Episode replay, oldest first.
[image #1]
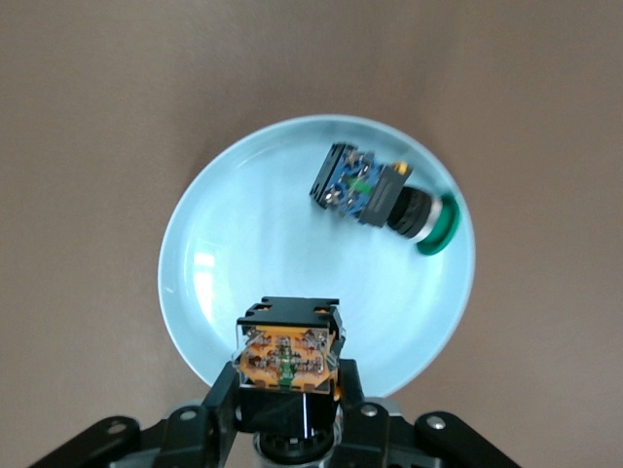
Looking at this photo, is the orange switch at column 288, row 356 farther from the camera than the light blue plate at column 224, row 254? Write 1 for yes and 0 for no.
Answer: 0
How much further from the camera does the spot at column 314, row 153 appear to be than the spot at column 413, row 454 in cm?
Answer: 10.6 cm.
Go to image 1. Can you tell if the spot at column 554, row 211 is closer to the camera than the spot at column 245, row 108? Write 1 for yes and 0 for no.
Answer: 0
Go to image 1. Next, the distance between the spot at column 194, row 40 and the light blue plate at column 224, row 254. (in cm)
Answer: 11.2 cm.
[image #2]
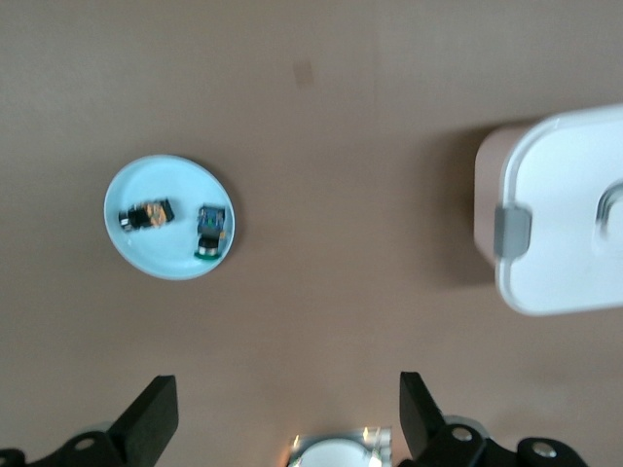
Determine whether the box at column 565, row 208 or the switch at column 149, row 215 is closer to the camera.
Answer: The box.
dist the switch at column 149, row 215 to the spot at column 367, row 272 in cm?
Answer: 33.6 cm.
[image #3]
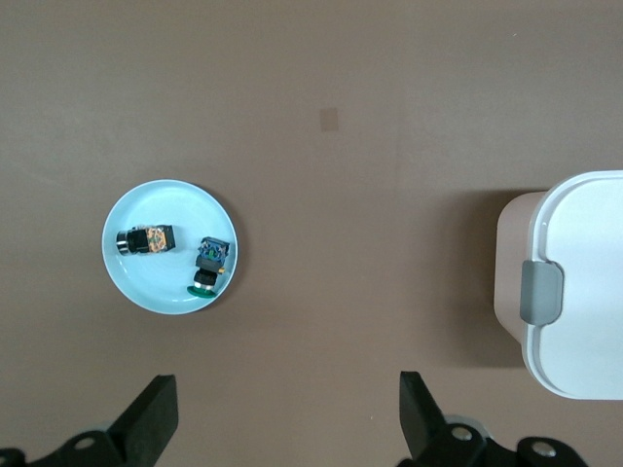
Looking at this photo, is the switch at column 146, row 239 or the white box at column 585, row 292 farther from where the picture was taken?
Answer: The switch.
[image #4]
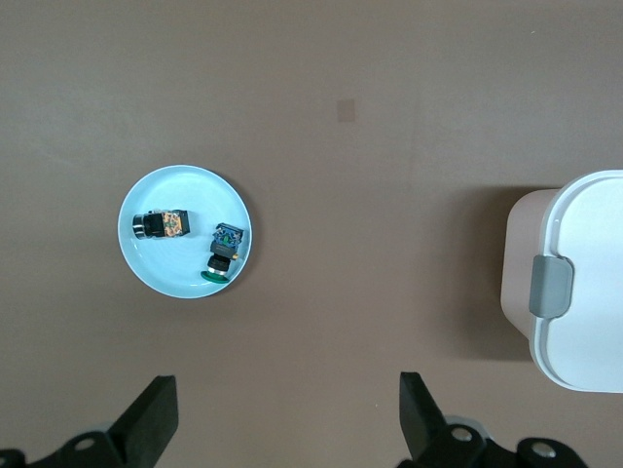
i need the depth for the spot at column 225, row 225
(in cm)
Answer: 51.5 cm.
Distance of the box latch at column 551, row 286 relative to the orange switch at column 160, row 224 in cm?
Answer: 46.9 cm.
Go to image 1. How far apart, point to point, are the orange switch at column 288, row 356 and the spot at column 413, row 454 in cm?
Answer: 5.0 cm.
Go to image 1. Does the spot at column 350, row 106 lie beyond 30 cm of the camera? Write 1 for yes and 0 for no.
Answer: 0
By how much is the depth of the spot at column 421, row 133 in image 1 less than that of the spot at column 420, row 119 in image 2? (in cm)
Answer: 29.6 cm.
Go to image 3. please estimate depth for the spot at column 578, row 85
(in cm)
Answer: 49.0 cm.
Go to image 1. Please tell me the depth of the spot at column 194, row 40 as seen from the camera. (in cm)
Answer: 18.7 cm.
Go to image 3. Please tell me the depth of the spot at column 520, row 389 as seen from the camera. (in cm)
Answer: 54.7 cm.
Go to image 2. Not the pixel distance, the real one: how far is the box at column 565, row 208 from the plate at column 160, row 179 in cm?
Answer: 51.1 cm.
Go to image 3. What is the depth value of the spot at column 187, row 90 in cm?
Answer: 49.7 cm.
